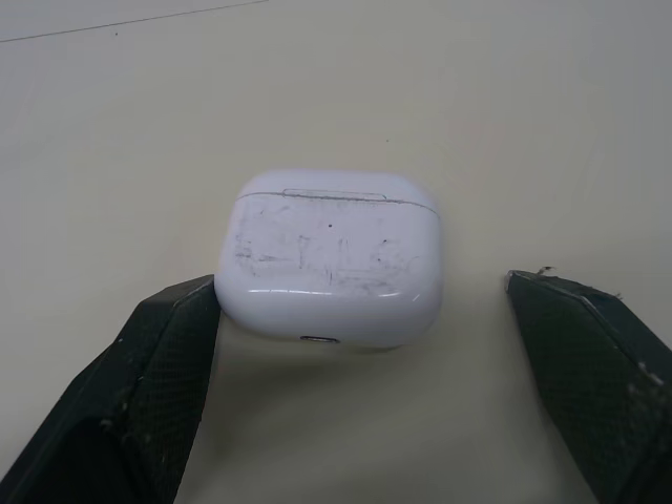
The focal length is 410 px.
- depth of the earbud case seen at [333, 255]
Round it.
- 9 centimeters.
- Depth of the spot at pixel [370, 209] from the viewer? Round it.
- 9 centimeters.
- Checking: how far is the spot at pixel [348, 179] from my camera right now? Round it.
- 10 centimeters.
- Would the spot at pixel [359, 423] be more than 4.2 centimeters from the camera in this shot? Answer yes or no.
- Yes.
